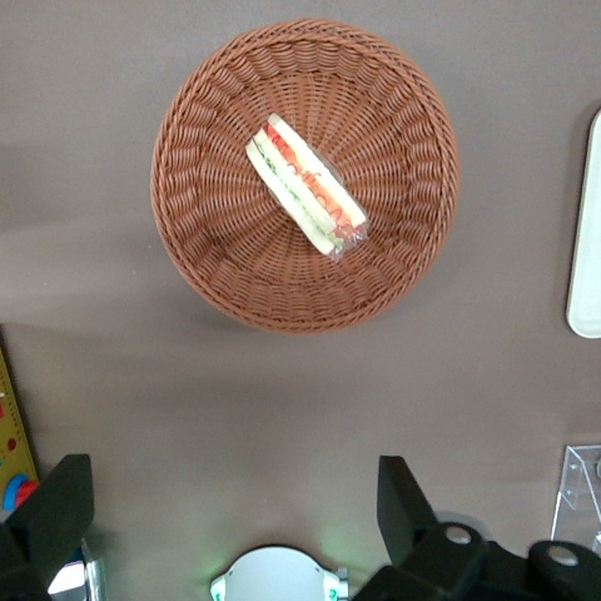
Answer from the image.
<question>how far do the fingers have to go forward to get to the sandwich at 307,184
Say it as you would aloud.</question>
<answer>twenty-eight centimetres</answer>
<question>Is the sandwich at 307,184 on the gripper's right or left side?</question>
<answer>right</answer>
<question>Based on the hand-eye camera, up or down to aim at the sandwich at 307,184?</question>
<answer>up</answer>
